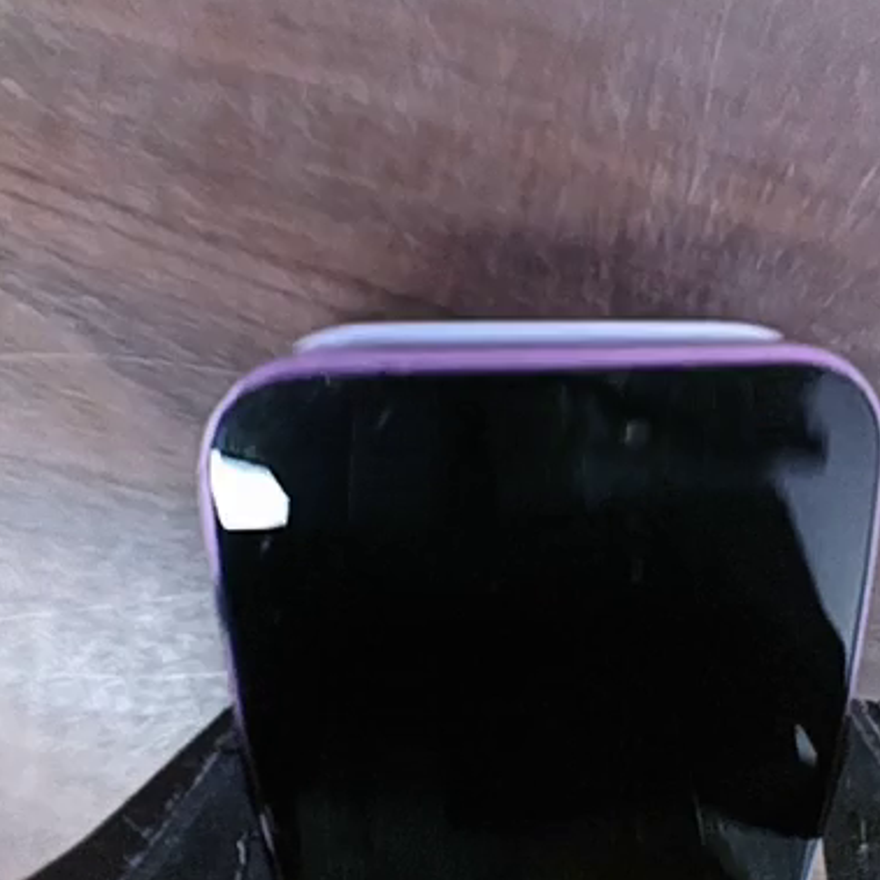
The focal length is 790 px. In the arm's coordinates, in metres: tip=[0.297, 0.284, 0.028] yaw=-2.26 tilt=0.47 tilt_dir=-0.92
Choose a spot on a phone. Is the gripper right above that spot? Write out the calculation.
Phone: at (542, 570)
Going straight down, the gripper lands at: (558, 760)
Gap right in the picture ~ -0.002 m
Gap up in the picture ~ 0.029 m
Picture right, in the arm's axes = (cos(yaw), sin(yaw)) = (cos(-2.26), sin(-2.26)) = (-0.636, -0.772)
Picture up, in the arm's axes = (-sin(yaw), cos(yaw)) = (0.772, -0.636)
Move = gap right * picture right + gap up * picture up = -0.002 * (-0.636, -0.772) + 0.029 * (0.772, -0.636) = (0.024, -0.017) m
Target = tip + move = (0.297, 0.284) + (0.024, -0.017) = (0.321, 0.267) m
Length of the move = sqrt(0.024**2 + (-0.017)**2) = 0.029 m
Lined up (within 0.02 m)? 0.029 >= 0.02, so no
